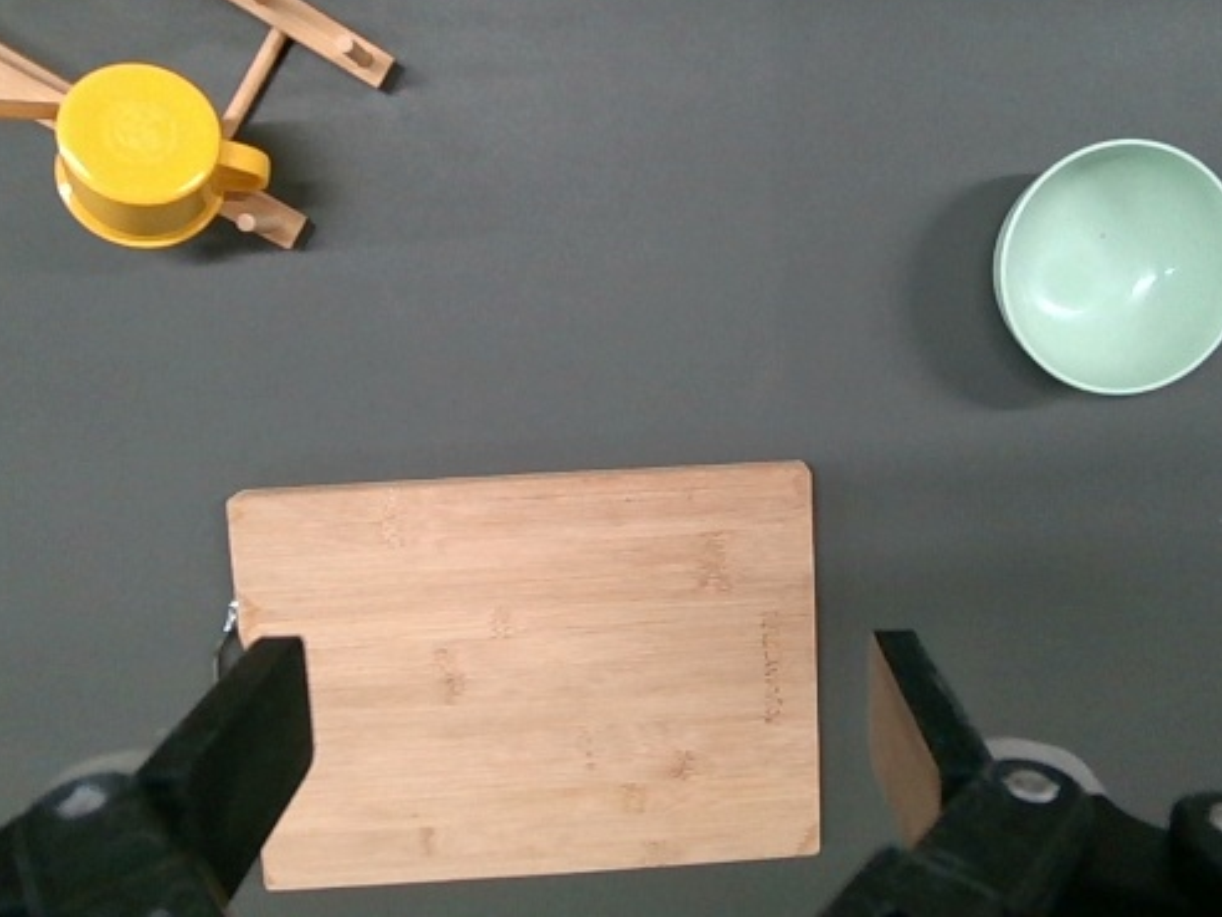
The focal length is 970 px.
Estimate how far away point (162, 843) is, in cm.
9.4
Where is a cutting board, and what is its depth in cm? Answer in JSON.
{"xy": [565, 662], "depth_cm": 55.7}
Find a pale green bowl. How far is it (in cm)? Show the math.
Position in the image: (1123, 247)
Edges: (1033, 357), (1214, 176)
Span in pixels = sqrt((1214 - 1033)^2 + (357 - 176)^2) = 256 px
Real span: about 13.1 cm
Depth = focal length * real span / span in pixels = 970 * 13.1 / 256 = 49.6 cm
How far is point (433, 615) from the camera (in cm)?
55.2
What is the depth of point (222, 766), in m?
0.12
